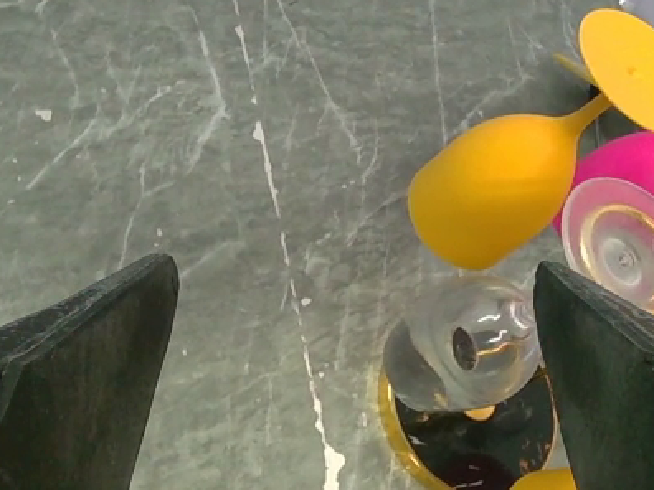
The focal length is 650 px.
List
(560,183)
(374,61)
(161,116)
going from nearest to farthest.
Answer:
(560,183) → (161,116) → (374,61)

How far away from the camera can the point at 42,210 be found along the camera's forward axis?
0.492 metres

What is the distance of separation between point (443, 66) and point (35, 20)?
0.416 meters

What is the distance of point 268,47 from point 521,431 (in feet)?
1.391

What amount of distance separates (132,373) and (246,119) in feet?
1.591

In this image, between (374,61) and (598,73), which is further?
(374,61)

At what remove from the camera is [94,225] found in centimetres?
50.1

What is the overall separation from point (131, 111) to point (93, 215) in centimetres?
10.4

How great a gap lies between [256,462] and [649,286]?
313 mm

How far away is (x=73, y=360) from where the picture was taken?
10.2 cm

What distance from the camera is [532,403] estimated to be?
1.783 ft

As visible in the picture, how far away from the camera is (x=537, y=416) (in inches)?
21.25

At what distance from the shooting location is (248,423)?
1.569ft

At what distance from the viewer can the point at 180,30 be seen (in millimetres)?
607

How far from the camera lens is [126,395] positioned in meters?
0.124

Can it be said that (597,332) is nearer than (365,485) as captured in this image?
Yes

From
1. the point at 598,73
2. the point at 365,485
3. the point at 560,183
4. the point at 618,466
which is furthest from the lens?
the point at 365,485

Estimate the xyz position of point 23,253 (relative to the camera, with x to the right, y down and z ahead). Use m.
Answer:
(-0.217, 0.005, 0.474)

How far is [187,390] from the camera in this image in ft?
1.555

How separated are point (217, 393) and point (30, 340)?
39.4 cm

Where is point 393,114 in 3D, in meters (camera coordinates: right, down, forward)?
(0.069, -0.134, 0.656)

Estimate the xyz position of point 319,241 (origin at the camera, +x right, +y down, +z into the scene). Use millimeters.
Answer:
(-6, -4, 563)

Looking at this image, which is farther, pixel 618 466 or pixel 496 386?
pixel 496 386
